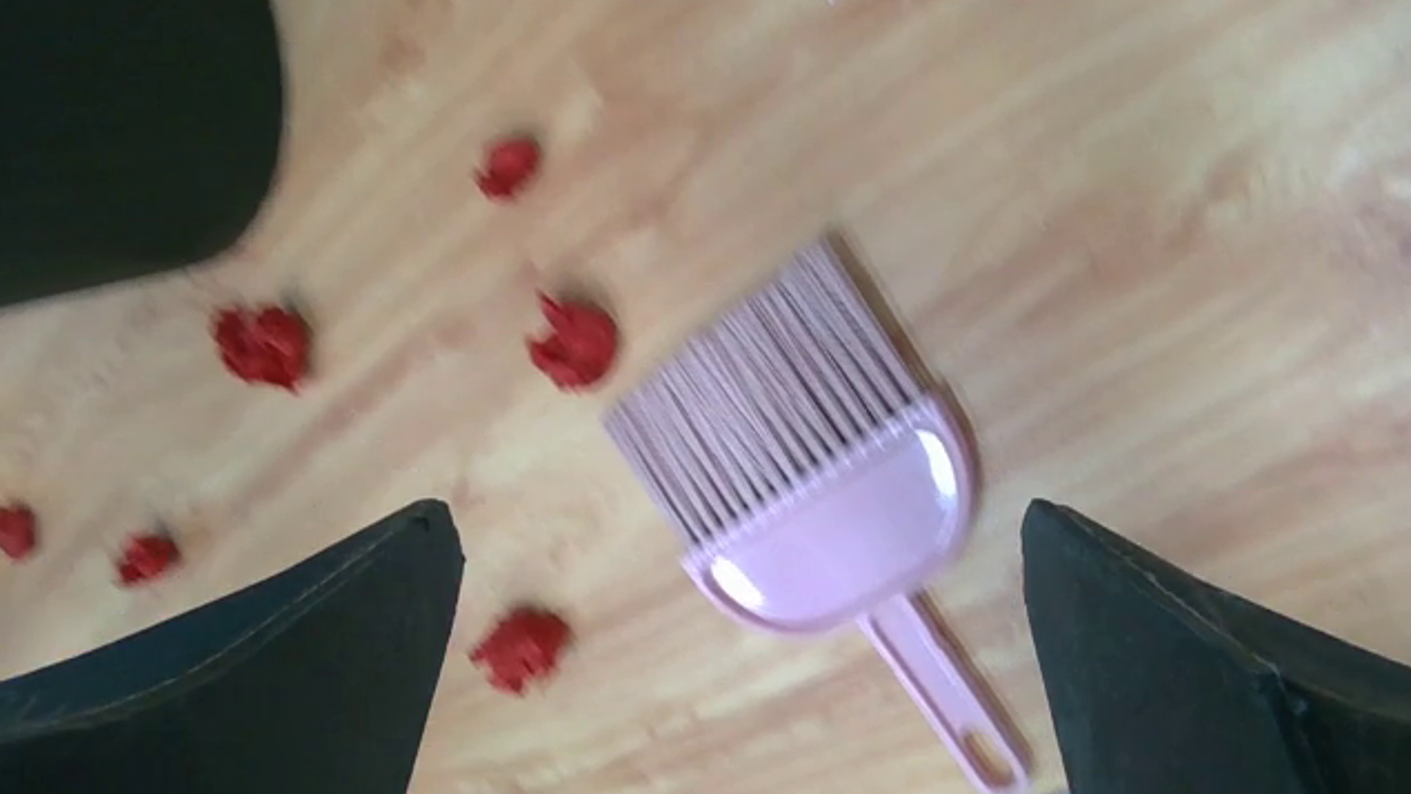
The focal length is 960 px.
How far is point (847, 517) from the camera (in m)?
0.334
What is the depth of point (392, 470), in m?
0.434
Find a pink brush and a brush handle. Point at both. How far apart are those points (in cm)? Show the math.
Pink brush: pixel (792, 443), depth ≈ 33.9 cm
Brush handle: pixel (896, 623), depth ≈ 33.7 cm
Offset across the image ≈ 7.4 cm
Depth offset = 33.9 - 33.7 = 0.2 cm
Total distance = √(offset across the image² + depth offset²) = √(7.4² + 0.2²) = 7.4 cm
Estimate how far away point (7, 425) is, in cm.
57.6
